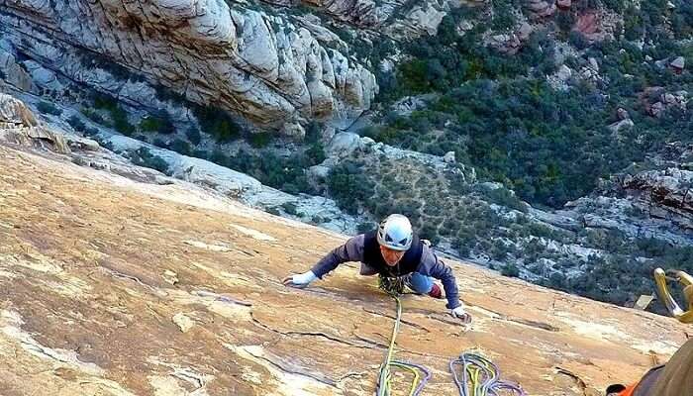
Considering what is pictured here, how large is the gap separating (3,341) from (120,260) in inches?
48.8

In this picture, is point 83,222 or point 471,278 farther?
point 471,278

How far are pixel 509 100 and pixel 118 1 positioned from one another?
49.8ft

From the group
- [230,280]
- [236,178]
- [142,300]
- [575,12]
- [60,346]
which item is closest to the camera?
[60,346]

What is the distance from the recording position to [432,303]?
5441 mm

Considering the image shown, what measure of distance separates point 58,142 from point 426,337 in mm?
7775

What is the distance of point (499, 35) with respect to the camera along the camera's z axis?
3023cm

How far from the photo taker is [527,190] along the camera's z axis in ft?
78.7

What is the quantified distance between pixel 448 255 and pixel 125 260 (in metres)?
15.1

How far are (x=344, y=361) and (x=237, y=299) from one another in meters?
0.83

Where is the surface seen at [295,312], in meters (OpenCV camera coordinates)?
(-0.33, 0.73, 4.51)

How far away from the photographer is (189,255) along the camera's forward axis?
5027mm

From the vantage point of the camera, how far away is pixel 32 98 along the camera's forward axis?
69.6 ft

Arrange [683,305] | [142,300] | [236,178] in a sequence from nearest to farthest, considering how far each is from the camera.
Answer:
[142,300]
[683,305]
[236,178]

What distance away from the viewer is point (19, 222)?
4465 mm

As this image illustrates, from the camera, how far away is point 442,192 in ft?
68.8

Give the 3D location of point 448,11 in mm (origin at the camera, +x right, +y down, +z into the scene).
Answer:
(4285, -7804, 29594)

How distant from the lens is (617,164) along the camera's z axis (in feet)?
82.3

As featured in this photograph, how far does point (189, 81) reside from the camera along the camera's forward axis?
74.7 feet

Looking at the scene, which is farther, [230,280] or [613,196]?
[613,196]

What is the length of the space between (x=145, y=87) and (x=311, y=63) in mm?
5467

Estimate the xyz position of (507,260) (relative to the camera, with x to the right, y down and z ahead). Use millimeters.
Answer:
(4340, 1696, 19094)

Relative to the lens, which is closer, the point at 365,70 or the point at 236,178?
the point at 236,178
